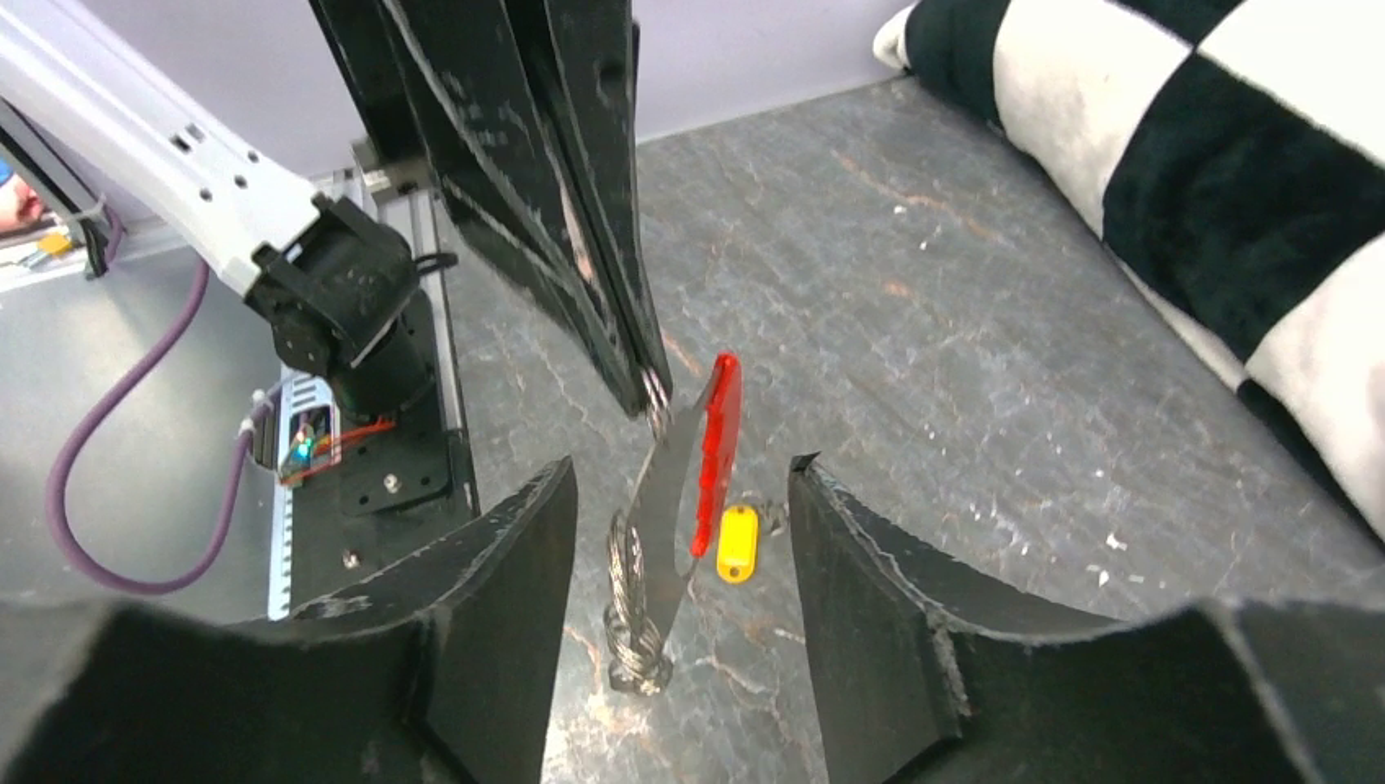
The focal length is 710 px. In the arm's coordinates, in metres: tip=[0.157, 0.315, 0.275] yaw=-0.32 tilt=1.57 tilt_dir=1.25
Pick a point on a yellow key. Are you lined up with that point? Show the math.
Yellow key: at (737, 543)
Going straight down, the gripper lands at: (722, 757)
Offset right in the image ≈ 0.012 m
Offset up in the image ≈ 0.114 m
Image right, in the arm's axes = (cos(yaw), sin(yaw)) = (cos(-0.32), sin(-0.32)) = (0.949, -0.315)
Image up, in the arm's axes = (-sin(yaw), cos(yaw)) = (0.315, 0.949)
Move = offset right · image right + offset up · image up = 0.012 · (0.949, -0.315) + 0.114 · (0.315, 0.949) = (0.047, 0.104) m
Goal = tip + move = (0.157, 0.315) + (0.047, 0.104) = (0.204, 0.419) m
Length of the move = √(0.047² + 0.104²) = 0.114 m
Lined up (within 0.02 m)? 0.114 ≥ 0.02, so no
